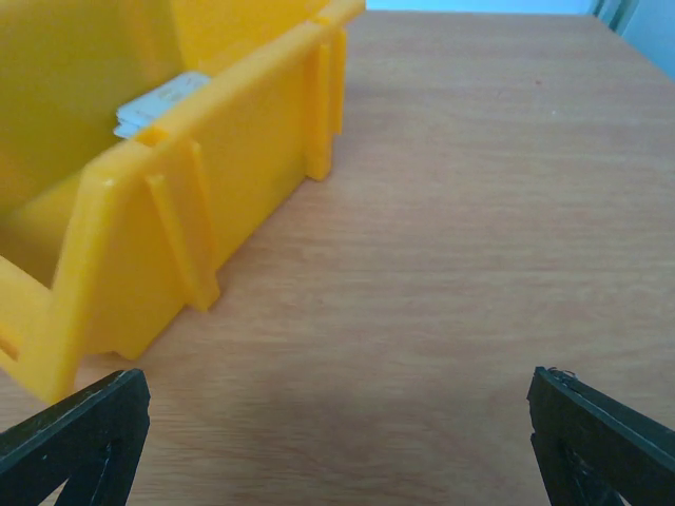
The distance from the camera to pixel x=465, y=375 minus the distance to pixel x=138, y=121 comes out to -2.4 in.
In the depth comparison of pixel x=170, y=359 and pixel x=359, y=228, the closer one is pixel x=170, y=359.
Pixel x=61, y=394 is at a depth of 4.2 in.
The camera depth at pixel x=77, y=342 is 4.1 in.
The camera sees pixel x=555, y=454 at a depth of 3.3 in.
